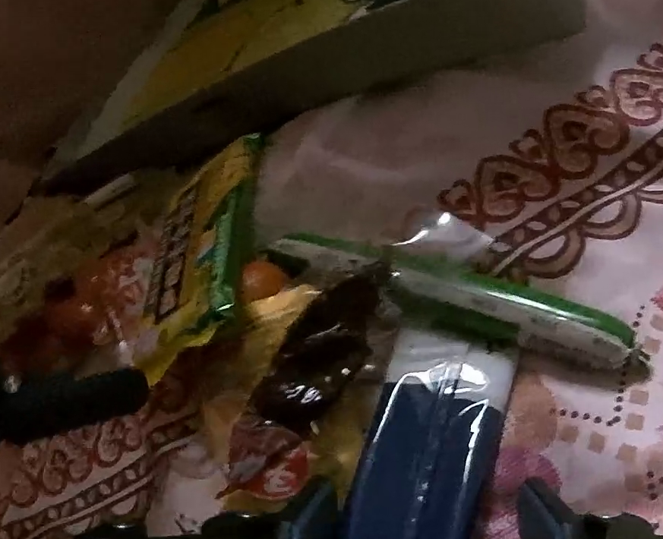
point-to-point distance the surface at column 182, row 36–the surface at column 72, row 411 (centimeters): 38.6
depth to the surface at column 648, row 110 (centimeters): 18.0
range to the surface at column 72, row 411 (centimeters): 17.3
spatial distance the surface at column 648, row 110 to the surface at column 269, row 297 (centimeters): 15.4
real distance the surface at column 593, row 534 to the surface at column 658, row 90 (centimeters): 16.8
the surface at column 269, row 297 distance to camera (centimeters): 19.9
